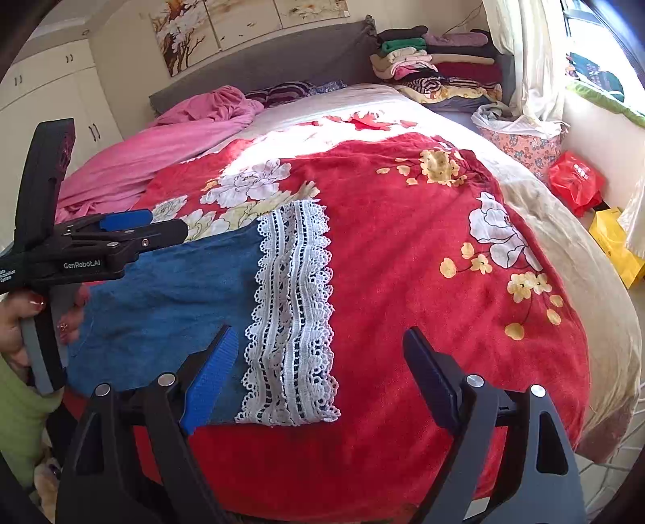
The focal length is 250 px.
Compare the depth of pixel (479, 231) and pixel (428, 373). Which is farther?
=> Pixel (479, 231).
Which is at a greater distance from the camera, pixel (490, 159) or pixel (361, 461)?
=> Pixel (490, 159).
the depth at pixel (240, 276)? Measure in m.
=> Around 0.228m.
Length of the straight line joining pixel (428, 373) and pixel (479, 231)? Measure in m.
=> Around 0.186m.
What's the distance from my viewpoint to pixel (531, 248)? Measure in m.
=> Around 0.172m.
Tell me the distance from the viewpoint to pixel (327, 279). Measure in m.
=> Around 0.185m.
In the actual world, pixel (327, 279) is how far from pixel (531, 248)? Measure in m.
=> Around 0.200m.
